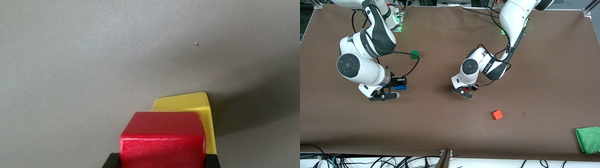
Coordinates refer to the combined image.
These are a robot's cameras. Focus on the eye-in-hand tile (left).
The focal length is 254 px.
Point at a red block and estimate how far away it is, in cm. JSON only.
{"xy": [162, 163], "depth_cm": 14.9}
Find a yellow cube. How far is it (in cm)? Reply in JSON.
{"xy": [190, 105], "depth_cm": 21.2}
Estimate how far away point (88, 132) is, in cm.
25.6
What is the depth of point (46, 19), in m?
0.236
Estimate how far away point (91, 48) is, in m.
0.240
